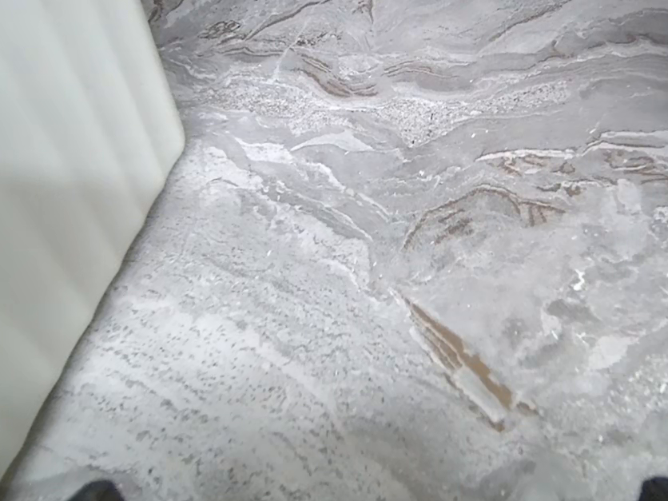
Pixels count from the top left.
**Question:** Let me know the depth of pixel (646, 151).
a) 21.6cm
b) 12.4cm
**Answer:** a

**Question:** In this picture, how far from the camera is pixel (520, 328)?
a) 38.1cm
b) 18.0cm
**Answer:** b

**Question:** Which is the more faraway one, pixel (93, 57) or pixel (403, 157)?
a) pixel (403, 157)
b) pixel (93, 57)
**Answer:** a

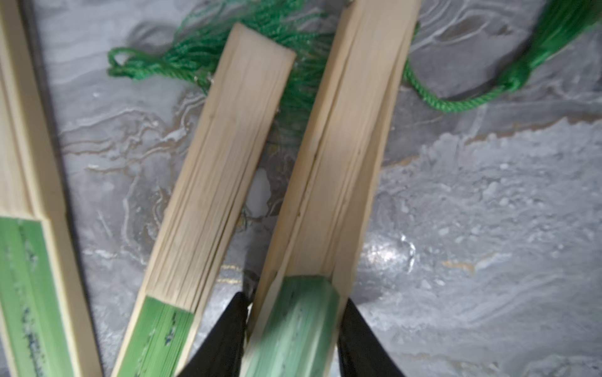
**Question:** Let me know the depth of the green fan at (332, 163).
a) 3.6cm
b) 7.1cm
**Answer:** b

**Question:** In this picture, how far from the camera is pixel (135, 193)?
a) 1.6cm
b) 2.8cm
c) 5.0cm
d) 8.9cm
**Answer:** d

**Question:** Which is the more faraway one, pixel (104, 221) or pixel (374, 130)?
a) pixel (374, 130)
b) pixel (104, 221)
**Answer:** b

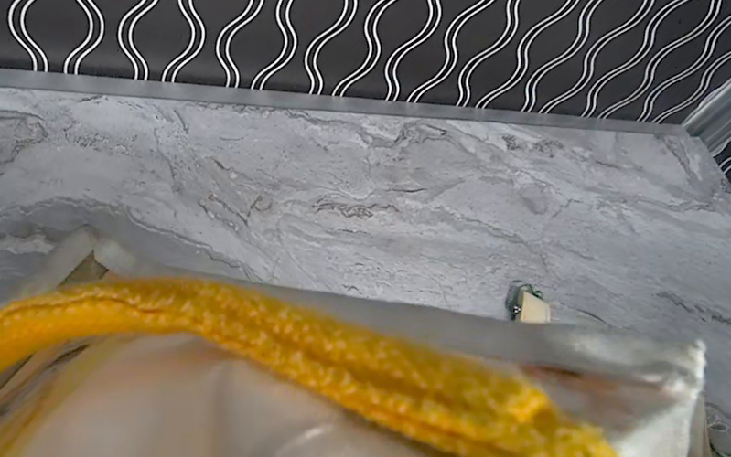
**Question:** Let me know the depth of pixel (646, 281).
a) 113.8cm
b) 420.8cm
c) 218.8cm
d) 59.2cm
**Answer:** d

**Question:** In this picture, how far from the camera is pixel (338, 143)?
a) 24.2cm
b) 52.8cm
**Answer:** b

**Question:** Which is the more faraway one, pixel (269, 259) or pixel (657, 148)?
a) pixel (269, 259)
b) pixel (657, 148)
**Answer:** b

